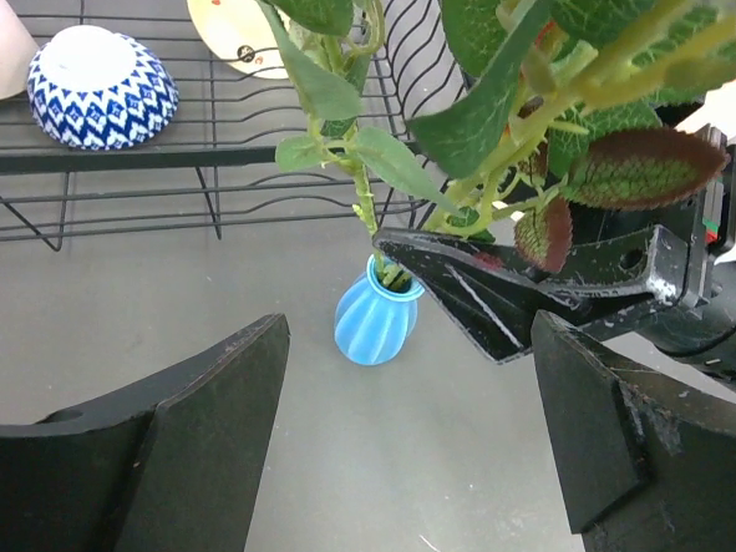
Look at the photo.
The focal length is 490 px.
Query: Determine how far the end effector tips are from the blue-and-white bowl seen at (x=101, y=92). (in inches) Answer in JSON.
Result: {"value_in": 14.6}
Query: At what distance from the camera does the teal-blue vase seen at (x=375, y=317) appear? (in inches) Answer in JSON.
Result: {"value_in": 12.5}
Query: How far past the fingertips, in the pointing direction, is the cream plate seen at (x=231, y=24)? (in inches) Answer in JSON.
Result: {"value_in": 15.7}
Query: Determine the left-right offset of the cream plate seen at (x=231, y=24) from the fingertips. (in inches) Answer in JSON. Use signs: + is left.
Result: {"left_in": 6.9}
